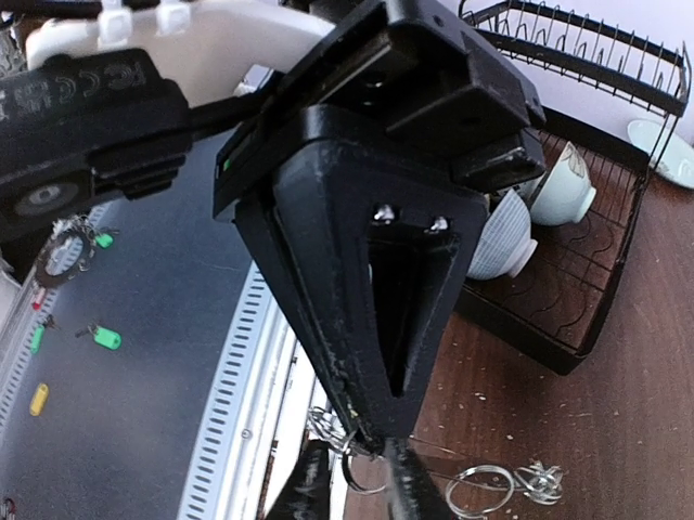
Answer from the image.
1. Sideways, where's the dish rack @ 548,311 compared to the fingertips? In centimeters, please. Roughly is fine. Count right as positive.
+22
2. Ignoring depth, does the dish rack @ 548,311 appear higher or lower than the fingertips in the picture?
higher
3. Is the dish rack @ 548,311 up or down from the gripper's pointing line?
down
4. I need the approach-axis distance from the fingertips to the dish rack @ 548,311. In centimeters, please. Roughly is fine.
25
